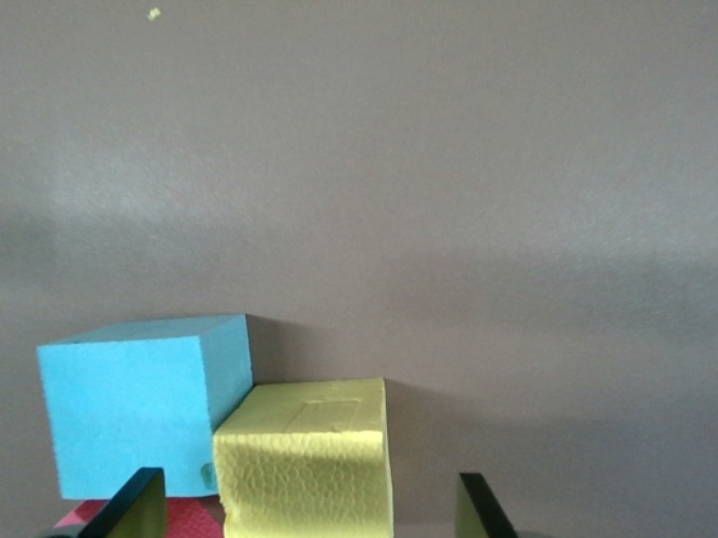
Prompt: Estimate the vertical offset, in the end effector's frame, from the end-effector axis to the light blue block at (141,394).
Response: Up by 32 mm.

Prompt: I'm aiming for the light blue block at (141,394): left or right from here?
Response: left

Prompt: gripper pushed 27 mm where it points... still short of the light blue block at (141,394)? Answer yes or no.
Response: No.

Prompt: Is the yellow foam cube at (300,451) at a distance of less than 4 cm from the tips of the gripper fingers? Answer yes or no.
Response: Yes.

